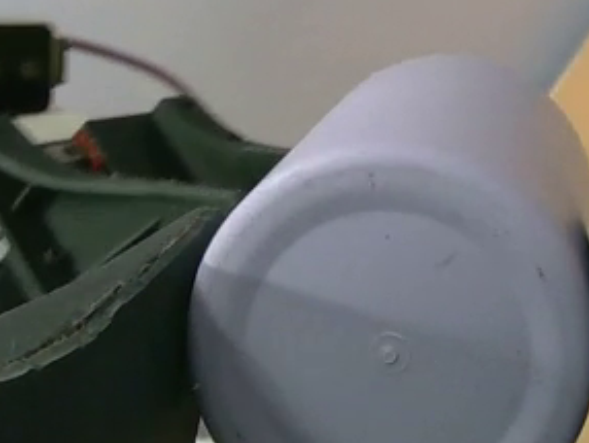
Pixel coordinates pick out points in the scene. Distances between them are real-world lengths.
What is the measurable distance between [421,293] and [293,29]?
0.63m

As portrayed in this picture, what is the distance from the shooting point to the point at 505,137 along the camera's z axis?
12.8cm

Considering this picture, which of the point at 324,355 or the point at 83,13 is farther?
the point at 83,13

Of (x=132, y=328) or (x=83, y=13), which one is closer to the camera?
(x=132, y=328)

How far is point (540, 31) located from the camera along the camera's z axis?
0.76 metres

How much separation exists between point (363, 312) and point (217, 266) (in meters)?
0.02

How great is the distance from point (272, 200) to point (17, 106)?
27.9 cm

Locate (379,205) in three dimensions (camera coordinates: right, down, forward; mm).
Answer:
(12, -2, 111)

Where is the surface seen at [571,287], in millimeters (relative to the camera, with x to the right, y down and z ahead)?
(38, 9, 109)

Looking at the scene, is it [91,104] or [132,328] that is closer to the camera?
[132,328]

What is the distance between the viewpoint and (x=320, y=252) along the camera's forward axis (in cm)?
11.5

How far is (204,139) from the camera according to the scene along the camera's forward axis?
37.0 centimetres

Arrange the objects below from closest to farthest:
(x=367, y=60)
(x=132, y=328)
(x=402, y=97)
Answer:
(x=132, y=328) < (x=402, y=97) < (x=367, y=60)

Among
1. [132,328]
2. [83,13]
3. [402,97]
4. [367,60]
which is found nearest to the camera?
[132,328]

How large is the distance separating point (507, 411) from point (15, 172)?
0.779 ft

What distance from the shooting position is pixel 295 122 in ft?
2.45

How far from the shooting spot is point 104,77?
2.296 feet

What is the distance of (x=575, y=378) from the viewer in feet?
0.36

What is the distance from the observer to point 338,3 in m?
0.71

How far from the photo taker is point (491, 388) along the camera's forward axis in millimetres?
114

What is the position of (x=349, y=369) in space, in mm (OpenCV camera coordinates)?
(8, 21, 118)

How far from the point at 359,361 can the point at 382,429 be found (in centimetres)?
1.1

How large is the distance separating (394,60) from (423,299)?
2.143ft
